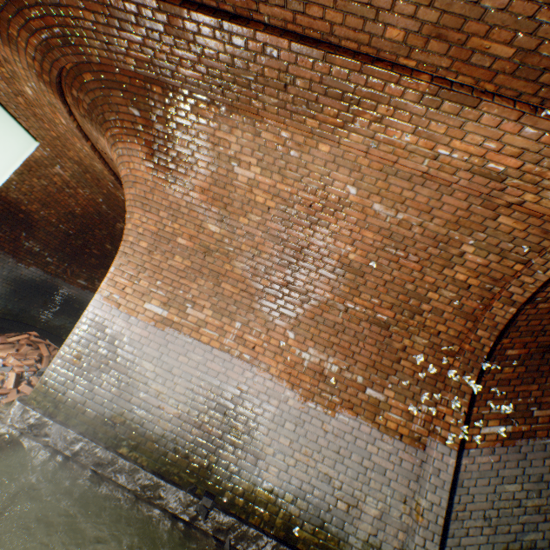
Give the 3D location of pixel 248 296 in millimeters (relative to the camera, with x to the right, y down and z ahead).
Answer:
(-407, 326, 4180)

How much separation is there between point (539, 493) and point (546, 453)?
0.50 meters

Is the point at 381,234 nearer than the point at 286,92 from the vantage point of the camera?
No

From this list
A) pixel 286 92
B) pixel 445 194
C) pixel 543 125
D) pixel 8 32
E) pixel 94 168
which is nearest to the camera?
pixel 543 125

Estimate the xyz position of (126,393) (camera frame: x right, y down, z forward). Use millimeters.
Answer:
(-2040, 1621, 3814)

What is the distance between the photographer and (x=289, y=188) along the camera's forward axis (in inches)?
144

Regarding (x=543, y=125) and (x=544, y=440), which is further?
(x=544, y=440)

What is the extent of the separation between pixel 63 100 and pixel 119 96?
1.50 m

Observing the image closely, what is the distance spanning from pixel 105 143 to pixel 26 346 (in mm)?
3884

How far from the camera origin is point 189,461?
140 inches

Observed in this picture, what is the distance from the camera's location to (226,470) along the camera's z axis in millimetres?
3538

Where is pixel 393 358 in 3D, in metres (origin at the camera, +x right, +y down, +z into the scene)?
(1.66, 1.18, 3.92)

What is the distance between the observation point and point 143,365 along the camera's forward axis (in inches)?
155

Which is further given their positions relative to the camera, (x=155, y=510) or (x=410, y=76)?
(x=155, y=510)

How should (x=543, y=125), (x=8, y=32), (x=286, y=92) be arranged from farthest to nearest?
(x=8, y=32) > (x=286, y=92) > (x=543, y=125)

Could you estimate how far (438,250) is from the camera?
348cm

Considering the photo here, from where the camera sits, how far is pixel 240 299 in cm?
418

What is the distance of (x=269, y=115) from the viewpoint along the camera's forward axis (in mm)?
2997

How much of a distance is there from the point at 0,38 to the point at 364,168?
504cm

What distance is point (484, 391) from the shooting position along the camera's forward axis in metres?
3.83

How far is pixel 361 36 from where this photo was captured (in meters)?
2.11

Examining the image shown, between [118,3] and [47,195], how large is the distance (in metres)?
6.43

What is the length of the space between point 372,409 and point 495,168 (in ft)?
10.3
